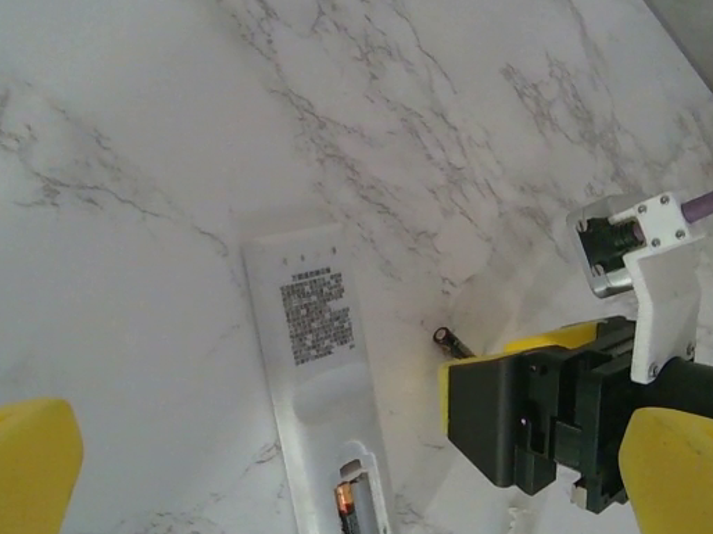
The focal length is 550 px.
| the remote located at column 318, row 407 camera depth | 0.24 meters |
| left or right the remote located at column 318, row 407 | left |
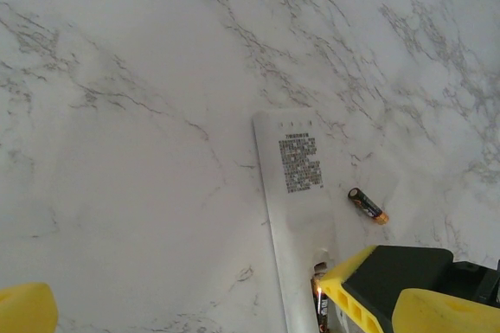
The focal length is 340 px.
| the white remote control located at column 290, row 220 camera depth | 0.22 meters |
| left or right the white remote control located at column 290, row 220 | right |
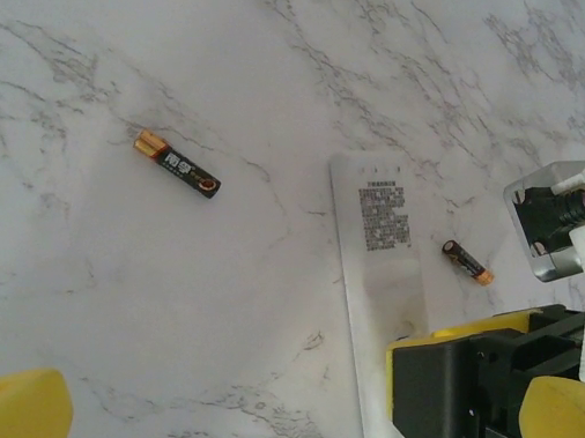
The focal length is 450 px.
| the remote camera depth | 0.25 meters |
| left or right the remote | right |
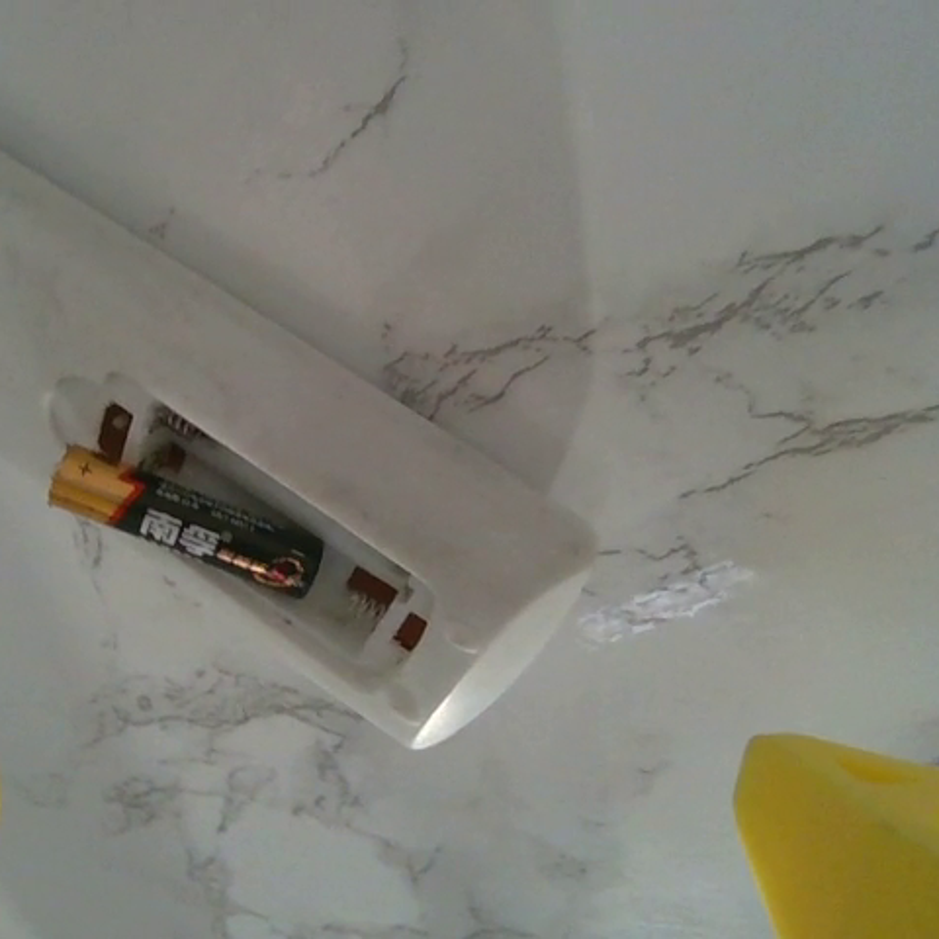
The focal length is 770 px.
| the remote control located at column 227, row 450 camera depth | 0.12 meters |
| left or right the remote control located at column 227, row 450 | left |
